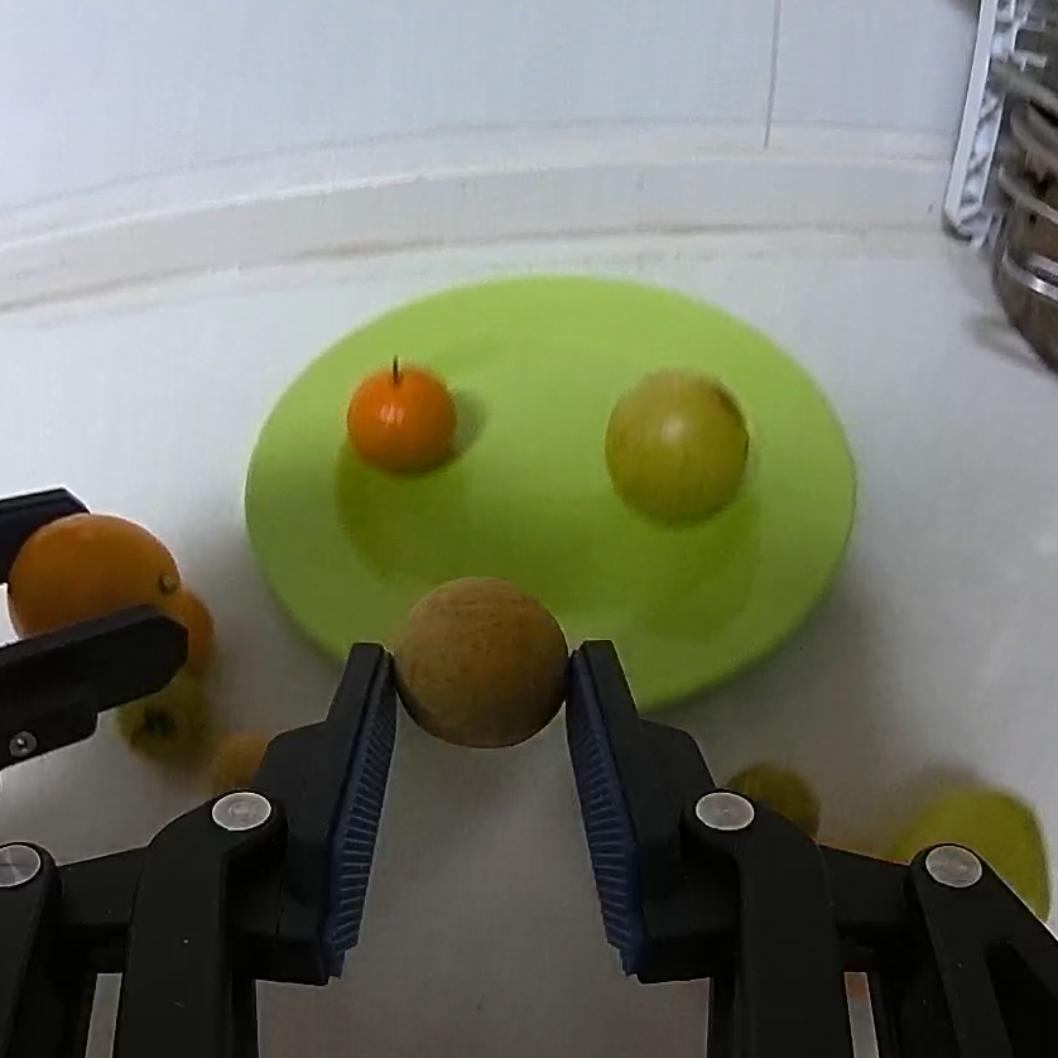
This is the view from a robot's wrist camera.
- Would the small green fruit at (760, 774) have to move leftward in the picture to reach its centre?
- yes
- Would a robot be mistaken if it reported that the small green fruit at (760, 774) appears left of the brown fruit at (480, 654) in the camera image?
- yes
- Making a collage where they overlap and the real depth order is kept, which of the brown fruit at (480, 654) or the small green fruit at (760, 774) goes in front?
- the brown fruit
